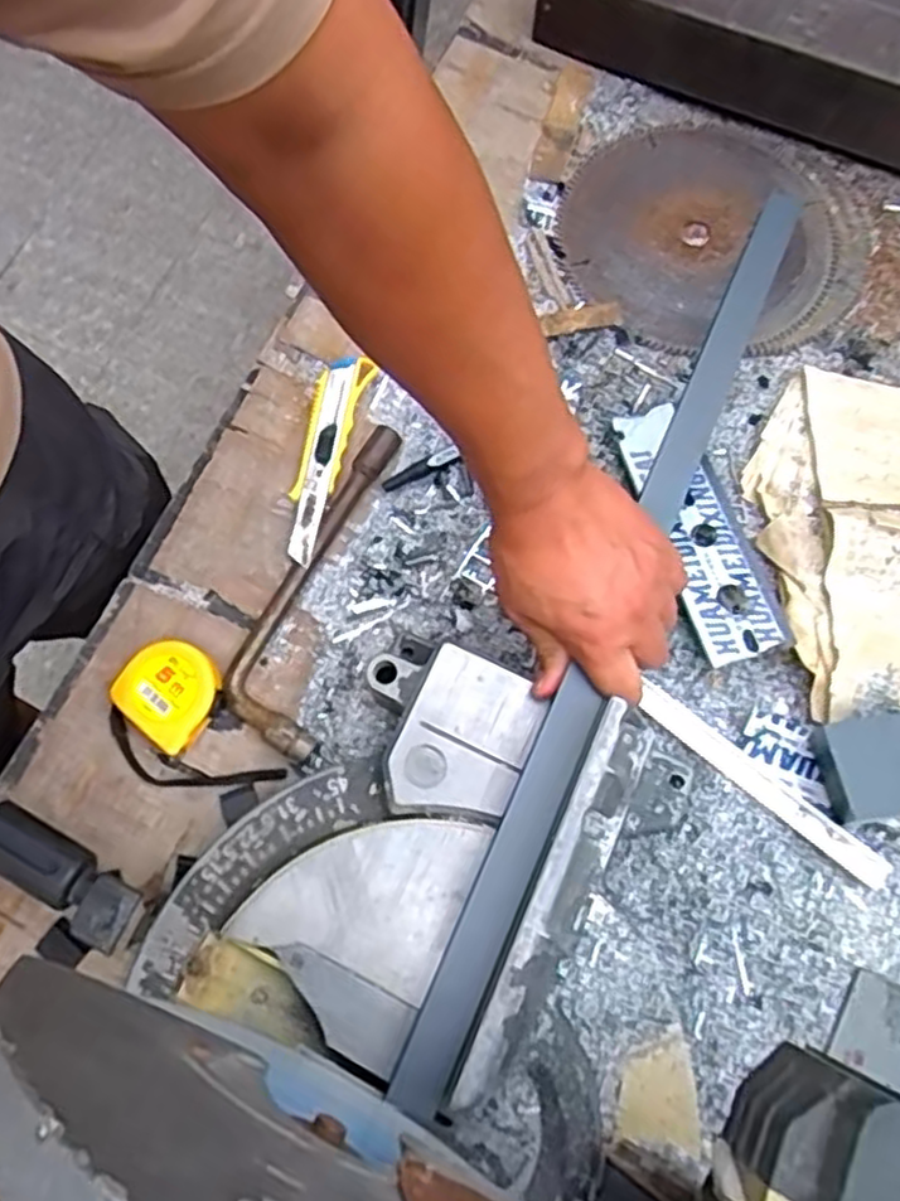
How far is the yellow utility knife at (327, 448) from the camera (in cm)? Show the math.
Edges: (361, 355), (287, 557)
True span parallel to the image plane: about 17.1 cm
Apparent span = sqrt((361 - 287)^2 + (557 - 355)^2) = 215 px
Focal length: about 860 px
Depth = focal length * true span / apparent span = 860 * 17.1 / 215 = 68.4 cm
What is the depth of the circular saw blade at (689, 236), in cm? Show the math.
Edges: (555, 238), (868, 240)
True span parallel to the image plane: about 28.2 cm
Apparent span = sqrt((868 - 555)^2 + (240 - 238)^2) = 313 px
Depth = focal length * true span / apparent span = 860 * 28.2 / 313 = 77.5 cm
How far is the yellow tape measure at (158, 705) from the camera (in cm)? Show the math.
Edges: (204, 653), (135, 730)
True span parallel to the image plane: about 7.4 cm
Apparent span = sqrt((204 - 135)^2 + (730 - 653)^2) = 103 px
Depth = focal length * true span / apparent span = 860 * 7.4 / 103 = 61.8 cm
